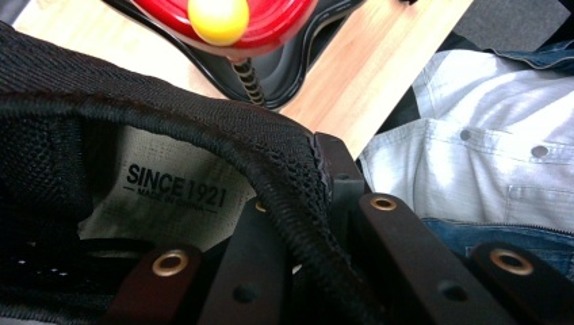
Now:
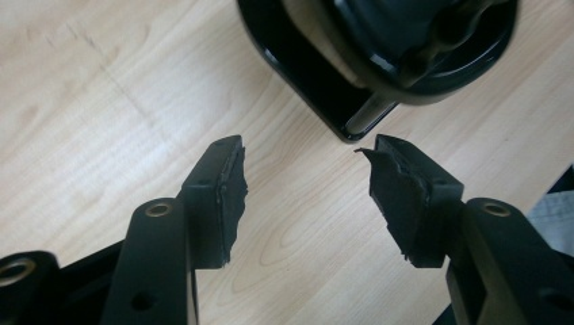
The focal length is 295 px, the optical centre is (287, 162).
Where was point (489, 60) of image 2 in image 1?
[294, 91]
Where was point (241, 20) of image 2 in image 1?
[198, 69]
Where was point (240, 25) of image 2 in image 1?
[198, 72]
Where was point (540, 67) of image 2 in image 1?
[372, 54]
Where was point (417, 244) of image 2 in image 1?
on the gripper
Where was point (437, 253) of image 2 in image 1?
on the gripper
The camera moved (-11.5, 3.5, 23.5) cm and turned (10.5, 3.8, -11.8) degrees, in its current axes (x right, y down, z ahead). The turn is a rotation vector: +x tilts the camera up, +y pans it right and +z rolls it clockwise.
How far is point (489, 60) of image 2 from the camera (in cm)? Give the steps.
In image 1: (294, 91)
Lens distortion: small
Without the rotation = (294, 91) rotated by (-10.5, -3.8, 11.8) degrees = (283, 147)
Shift in x = 283 - 489 = -206 px
Pixels from centre = 283 - 287 = -4 px
Depth = (focal length * move right - pixels from centre * move ahead) / shift = (295 * (-11.5) - (-4) * 23.5) / (-206) = (-3392.5 - (-94)) / (-206) = -3298.5 / (-206) = 16.0 cm
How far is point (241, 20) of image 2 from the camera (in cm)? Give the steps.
In image 1: (198, 69)
Lens distortion: small
Without the rotation = (198, 69) rotated by (-10.5, -3.8, 11.8) degrees = (196, 107)
Shift in y = 107 - 20 = 87 px
Pixels from centre = 107 - 162 = -55 px
Depth = (focal length * move down - pixels from centre * move ahead) / shift = (295 * 3.5 - (-55) * 23.5) / 87 = (1032.5 - (-1292.5)) / 87 = 2325 / 87 = 26.7 cm
